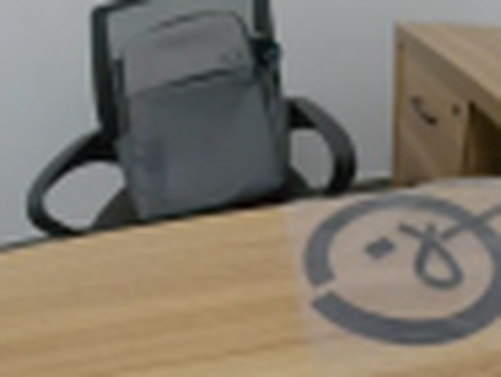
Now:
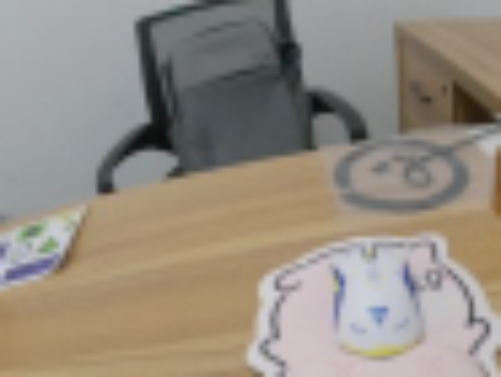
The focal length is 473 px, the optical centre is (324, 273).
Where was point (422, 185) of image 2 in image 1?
[445, 287]
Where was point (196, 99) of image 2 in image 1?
[149, 106]
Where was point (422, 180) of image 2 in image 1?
[445, 276]
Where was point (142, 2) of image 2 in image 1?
out of view
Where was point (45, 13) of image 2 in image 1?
out of view
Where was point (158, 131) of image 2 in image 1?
[106, 143]
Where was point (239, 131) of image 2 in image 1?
[198, 149]
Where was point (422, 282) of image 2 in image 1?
out of view
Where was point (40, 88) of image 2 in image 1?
out of view
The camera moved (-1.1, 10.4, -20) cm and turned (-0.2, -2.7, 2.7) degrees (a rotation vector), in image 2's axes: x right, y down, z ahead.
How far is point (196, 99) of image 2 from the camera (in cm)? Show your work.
Match in image 1: (149, 106)
Lens distortion: too large to triangulate
Estimated depth ≈ 105.0 cm
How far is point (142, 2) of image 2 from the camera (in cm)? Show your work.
Match in image 1: out of view, so can't triangulate
Estimated depth ≈ 132.4 cm
